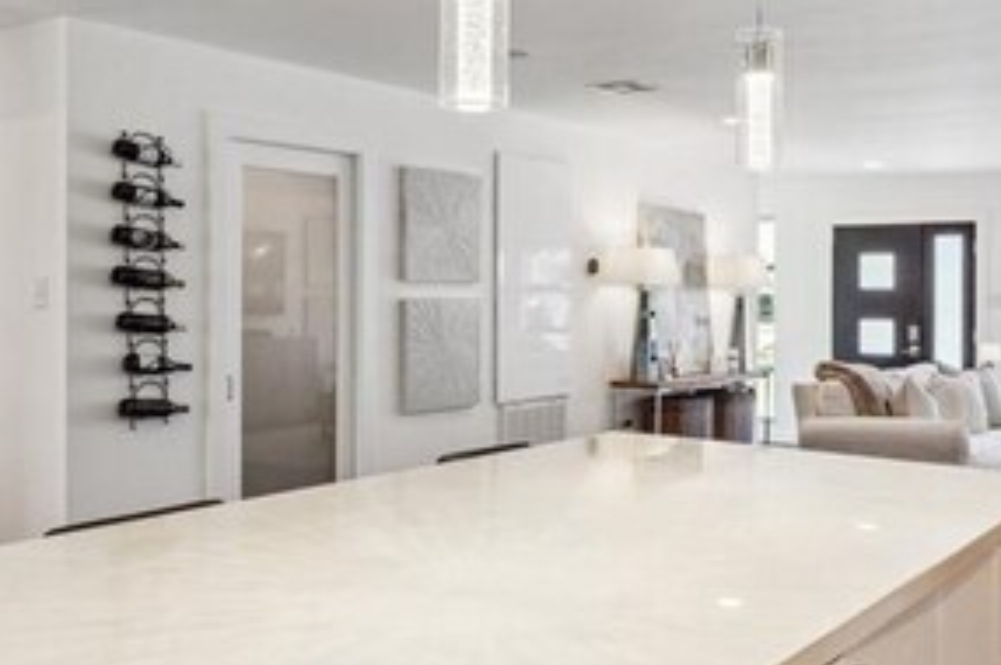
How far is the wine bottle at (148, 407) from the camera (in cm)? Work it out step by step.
Opposite edges: (117, 408), (190, 408)
Physical size: about 29.0 cm
Size in the image = 190 - 117 = 73 px
Focal length: about 1120 px
Distance = focal length * physical size / size in the image = 1120 * 29.0 / 73 = 444.9 cm
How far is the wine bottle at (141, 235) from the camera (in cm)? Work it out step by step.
Opposite edges: (110, 231), (181, 247)
Physical size: about 28.6 cm
Size in the image = sqrt((181 - 110)^2 + (247 - 231)^2) = 73 px
Distance = focal length * physical size / size in the image = 1120 * 28.6 / 73 = 438.8 cm
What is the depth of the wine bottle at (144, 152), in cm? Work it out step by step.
Opposite edges: (110, 148), (177, 161)
Physical size: about 27.2 cm
Size in the image = sqrt((177 - 110)^2 + (161 - 148)^2) = 68 px
Distance = focal length * physical size / size in the image = 1120 * 27.2 / 68 = 448.0 cm
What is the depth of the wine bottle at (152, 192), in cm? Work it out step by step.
Opposite edges: (110, 187), (186, 204)
Physical size: about 30.4 cm
Size in the image = sqrt((186 - 110)^2 + (204 - 187)^2) = 78 px
Distance = focal length * physical size / size in the image = 1120 * 30.4 / 78 = 436.5 cm
